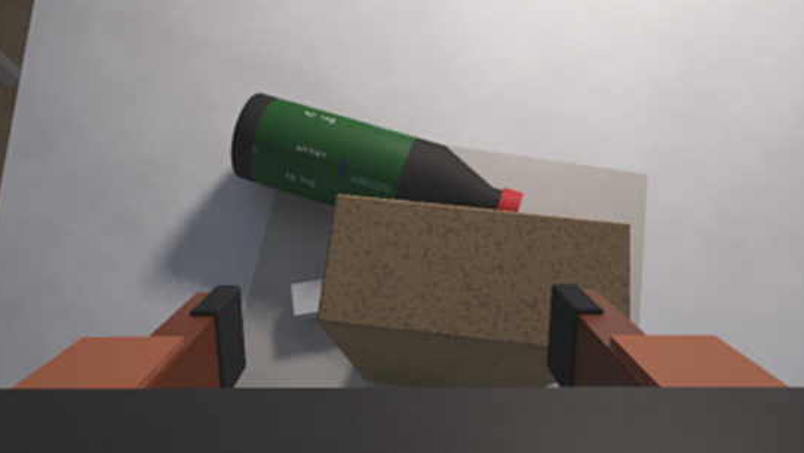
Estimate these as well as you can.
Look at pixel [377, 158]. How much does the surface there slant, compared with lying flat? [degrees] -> around 6 degrees
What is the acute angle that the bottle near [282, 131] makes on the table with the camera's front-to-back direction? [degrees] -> around 69 degrees
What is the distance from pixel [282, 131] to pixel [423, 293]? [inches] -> around 8.9 inches
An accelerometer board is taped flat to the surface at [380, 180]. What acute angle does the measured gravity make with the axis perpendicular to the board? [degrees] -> around 30 degrees
